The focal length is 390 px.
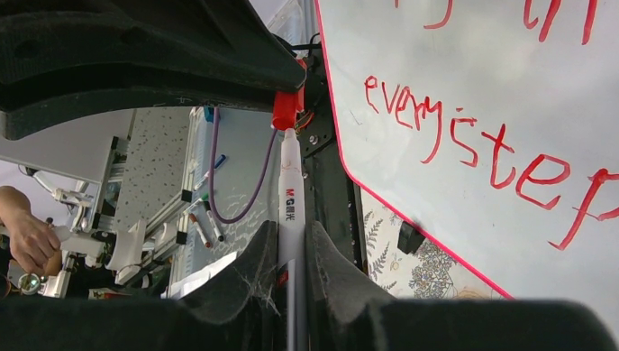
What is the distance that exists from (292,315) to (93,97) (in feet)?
0.377

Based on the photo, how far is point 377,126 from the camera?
36.2 centimetres

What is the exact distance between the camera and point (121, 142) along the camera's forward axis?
2388 millimetres

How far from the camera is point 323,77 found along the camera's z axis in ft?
1.961

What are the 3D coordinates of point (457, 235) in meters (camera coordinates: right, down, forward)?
(0.117, 0.048, 0.314)

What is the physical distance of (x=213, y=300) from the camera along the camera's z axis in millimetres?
73

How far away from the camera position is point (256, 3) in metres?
0.824

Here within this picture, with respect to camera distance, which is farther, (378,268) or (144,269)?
(144,269)

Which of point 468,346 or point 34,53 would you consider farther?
point 34,53

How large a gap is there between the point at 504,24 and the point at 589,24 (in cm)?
4.3

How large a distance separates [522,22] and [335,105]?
0.240 m

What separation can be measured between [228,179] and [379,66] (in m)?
0.538

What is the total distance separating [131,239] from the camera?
3.470ft

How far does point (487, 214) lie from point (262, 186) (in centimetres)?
45.5

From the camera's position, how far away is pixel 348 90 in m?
0.387

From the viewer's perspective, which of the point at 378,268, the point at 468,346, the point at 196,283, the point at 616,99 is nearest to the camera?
the point at 468,346

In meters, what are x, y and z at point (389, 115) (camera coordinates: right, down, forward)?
(0.068, -0.051, 0.338)

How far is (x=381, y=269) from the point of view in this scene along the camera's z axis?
427 mm

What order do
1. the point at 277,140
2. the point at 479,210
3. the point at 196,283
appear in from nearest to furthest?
1. the point at 479,210
2. the point at 277,140
3. the point at 196,283

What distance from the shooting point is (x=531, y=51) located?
0.200 m

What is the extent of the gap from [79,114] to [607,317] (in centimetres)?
28.4

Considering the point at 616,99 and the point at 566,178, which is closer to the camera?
the point at 616,99

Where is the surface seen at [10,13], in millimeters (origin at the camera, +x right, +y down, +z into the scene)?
(-86, -47, 108)
